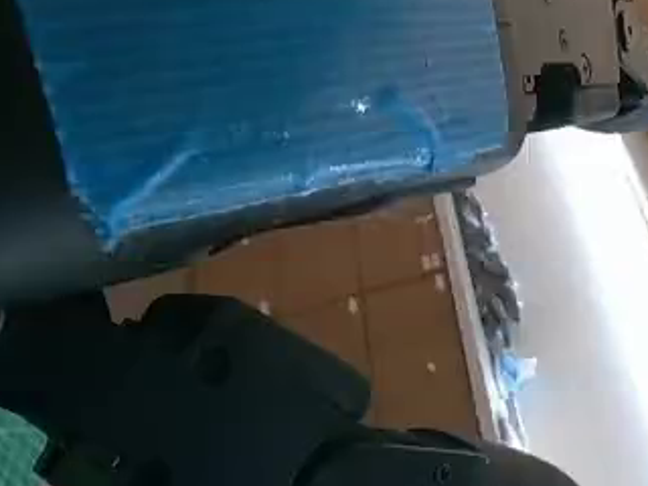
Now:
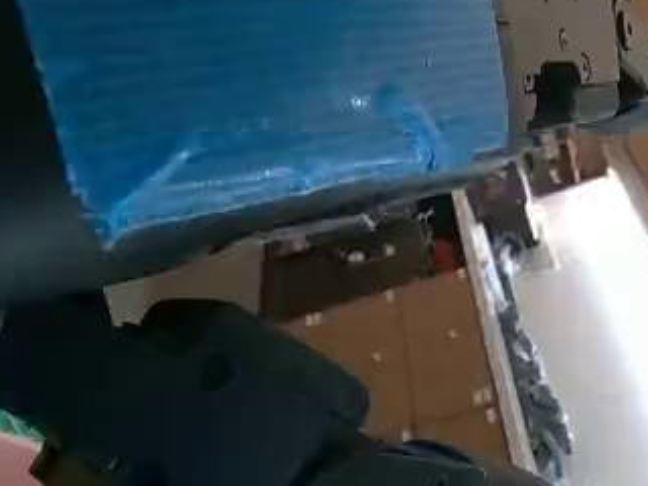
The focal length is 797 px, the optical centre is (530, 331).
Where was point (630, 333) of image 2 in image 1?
[583, 201]
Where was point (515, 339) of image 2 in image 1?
[466, 204]
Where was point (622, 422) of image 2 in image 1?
[572, 291]
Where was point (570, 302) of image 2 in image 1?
[523, 168]
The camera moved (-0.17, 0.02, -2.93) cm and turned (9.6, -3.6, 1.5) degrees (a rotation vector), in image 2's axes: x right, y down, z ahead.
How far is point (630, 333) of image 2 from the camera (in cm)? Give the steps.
Match in image 1: (583, 201)
Lens distortion: small
With the camera's turn undone = (583, 201) rotated by (-9.6, 3.6, -1.5) degrees = (631, 333)
Shift in x = 631 - 630 = 1 px, too small to triangulate
Depth: about 270.7 cm
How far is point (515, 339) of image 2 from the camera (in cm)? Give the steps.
Match in image 1: (466, 204)
Lens distortion: small
With the camera's turn undone = (466, 204) rotated by (-9.6, 3.6, -1.5) degrees = (515, 340)
Shift in y = 340 - 339 = 1 px, too small to triangulate
Depth: about 283.3 cm
